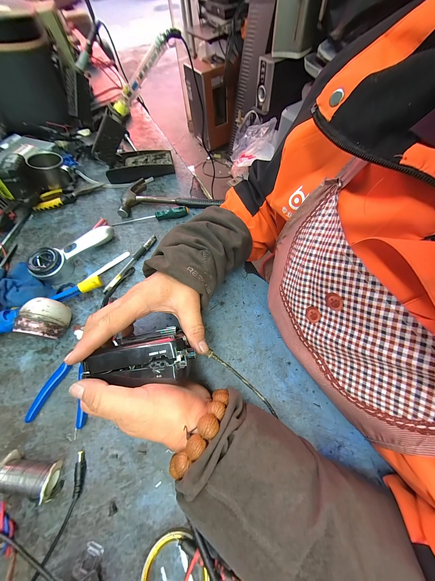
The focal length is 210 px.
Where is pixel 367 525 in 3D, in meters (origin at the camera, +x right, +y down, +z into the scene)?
(0.120, 0.187, 0.165)

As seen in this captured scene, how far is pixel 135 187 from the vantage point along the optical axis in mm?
484

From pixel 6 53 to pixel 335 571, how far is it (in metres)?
1.13

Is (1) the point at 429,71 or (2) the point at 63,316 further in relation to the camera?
(2) the point at 63,316

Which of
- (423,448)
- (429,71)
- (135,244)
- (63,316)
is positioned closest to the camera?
(429,71)

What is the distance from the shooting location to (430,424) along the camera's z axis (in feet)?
0.48

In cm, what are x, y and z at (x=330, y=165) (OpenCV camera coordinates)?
(12.3, -13.5, 22.4)

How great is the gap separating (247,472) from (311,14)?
1.89 meters

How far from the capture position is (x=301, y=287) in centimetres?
21.7

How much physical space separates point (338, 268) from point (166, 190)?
0.45 m

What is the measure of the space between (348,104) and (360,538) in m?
0.33

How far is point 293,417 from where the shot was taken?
27.6 cm

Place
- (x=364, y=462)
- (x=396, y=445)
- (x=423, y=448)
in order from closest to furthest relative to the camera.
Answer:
(x=423, y=448), (x=396, y=445), (x=364, y=462)

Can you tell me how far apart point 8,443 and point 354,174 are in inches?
20.37

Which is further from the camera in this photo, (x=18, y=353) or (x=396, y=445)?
(x=18, y=353)

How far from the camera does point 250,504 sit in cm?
16.0

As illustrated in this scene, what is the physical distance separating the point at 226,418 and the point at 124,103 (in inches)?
22.40

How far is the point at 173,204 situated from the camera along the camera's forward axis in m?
0.46

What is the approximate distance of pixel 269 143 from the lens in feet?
4.55

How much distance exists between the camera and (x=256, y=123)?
1.38 meters

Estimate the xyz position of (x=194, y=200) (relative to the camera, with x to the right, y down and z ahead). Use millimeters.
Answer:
(-51, -198, 453)

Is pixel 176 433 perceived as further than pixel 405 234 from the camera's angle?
Yes

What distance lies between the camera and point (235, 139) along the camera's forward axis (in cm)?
152.3
